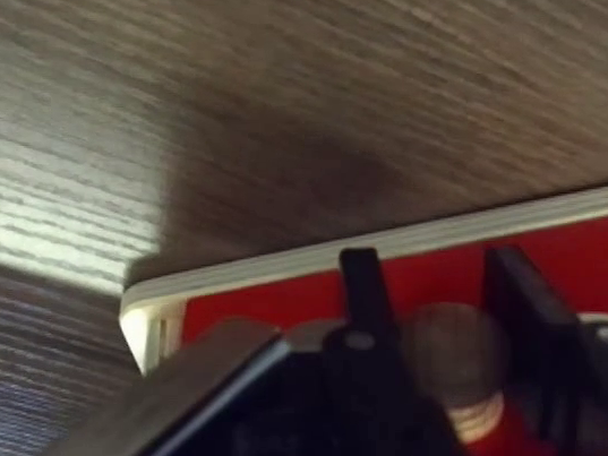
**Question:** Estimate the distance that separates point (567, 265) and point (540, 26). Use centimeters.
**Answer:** Approx. 5.4 cm

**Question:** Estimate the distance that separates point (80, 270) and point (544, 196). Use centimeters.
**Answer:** Approx. 12.3 cm

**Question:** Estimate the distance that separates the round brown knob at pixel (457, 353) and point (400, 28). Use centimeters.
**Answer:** Approx. 7.2 cm

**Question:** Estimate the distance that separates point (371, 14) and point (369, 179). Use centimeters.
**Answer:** Approx. 4.4 cm

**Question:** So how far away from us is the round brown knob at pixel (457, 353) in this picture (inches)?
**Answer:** Approx. 6.3 in

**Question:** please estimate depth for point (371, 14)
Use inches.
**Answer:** Approx. 7.1 in

